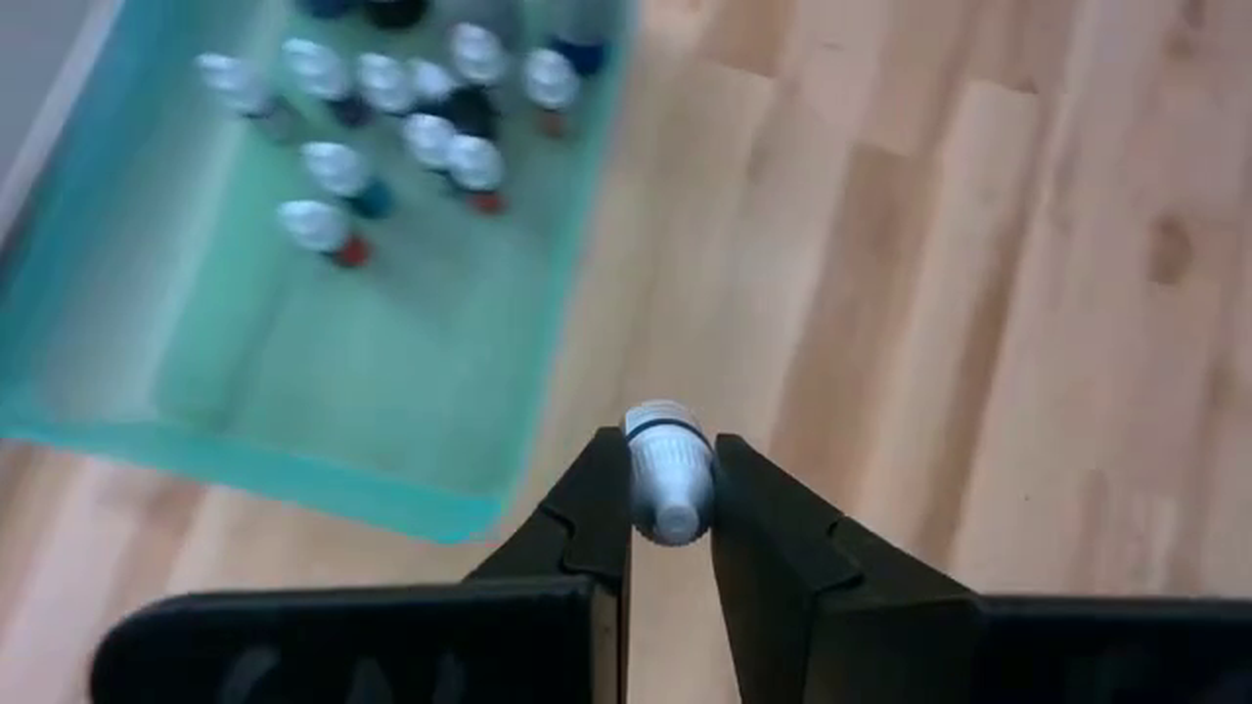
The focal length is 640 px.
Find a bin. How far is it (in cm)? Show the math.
Position in the image: (294, 372)
Opposite edges: (49, 155), (572, 280)
Apparent size = √((572 − 49)² + (280 − 155)²) = 538 px
Actual size ≈ 25.1 cm
Distance = focal length × actual size ÷ apparent size = 640 × 25.1 ÷ 538 = 29.9 cm
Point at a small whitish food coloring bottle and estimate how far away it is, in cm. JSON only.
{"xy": [668, 470], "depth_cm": 9.7}
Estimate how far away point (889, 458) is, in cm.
27.0
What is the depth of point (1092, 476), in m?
0.269
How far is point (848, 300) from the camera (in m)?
0.281
